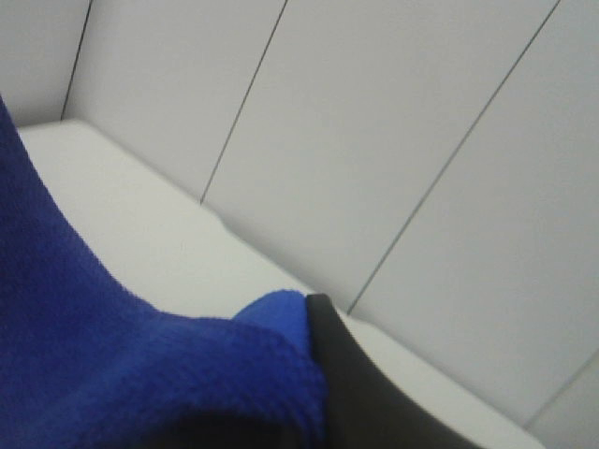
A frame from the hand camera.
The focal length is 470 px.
[INFO] the spot at pixel (164, 148) depth estimate: 88 centimetres.
[INFO] the spot at pixel (590, 301) distance from viewpoint: 67 centimetres.
[INFO] the spot at pixel (576, 344) depth from viewpoint: 70 centimetres.
[INFO] the spot at pixel (294, 188) to the spot at pixel (346, 391) depth separation: 72 centimetres.
